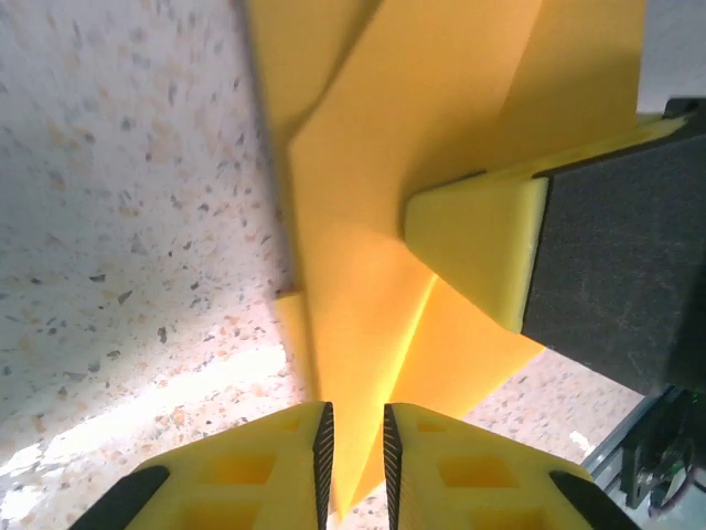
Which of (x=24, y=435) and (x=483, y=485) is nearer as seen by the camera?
(x=483, y=485)

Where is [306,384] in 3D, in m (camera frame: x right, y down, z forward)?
(-0.016, 0.041, 0.145)

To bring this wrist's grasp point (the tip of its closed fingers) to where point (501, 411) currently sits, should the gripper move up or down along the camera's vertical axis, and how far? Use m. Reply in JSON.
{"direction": "down", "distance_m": 0.042}

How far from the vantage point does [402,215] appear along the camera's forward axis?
0.416 ft

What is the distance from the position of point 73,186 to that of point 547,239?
0.105 metres

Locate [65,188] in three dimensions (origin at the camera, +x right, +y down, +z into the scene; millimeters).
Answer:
(-65, -17, 96)

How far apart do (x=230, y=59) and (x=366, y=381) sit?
106 mm

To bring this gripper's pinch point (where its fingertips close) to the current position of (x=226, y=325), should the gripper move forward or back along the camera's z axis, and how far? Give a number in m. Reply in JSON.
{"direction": "forward", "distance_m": 0.032}

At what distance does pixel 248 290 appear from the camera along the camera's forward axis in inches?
5.02

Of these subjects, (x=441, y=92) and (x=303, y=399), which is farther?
(x=303, y=399)

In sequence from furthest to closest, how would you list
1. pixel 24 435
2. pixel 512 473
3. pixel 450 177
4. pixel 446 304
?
pixel 446 304 > pixel 450 177 > pixel 24 435 > pixel 512 473

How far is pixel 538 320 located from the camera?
0.094 meters

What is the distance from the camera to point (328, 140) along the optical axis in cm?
11.7

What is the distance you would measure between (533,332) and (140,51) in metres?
0.112

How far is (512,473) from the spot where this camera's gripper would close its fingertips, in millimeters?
37

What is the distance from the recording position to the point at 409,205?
11.8 centimetres

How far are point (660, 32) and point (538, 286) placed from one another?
282 millimetres

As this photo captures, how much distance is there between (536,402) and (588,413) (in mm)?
77

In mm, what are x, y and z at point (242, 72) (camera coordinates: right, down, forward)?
(-30, -52, 116)

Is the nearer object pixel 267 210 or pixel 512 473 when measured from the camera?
pixel 512 473

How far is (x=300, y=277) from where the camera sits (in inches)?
5.08

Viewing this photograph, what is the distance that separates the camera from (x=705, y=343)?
8.6 centimetres

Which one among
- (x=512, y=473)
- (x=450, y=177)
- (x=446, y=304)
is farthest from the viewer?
(x=446, y=304)

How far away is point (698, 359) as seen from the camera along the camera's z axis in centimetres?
8.7

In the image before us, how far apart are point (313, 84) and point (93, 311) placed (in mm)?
81

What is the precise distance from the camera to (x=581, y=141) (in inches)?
4.42

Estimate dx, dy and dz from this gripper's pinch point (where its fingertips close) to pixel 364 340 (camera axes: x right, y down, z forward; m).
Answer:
(0.002, -0.010, 0.045)
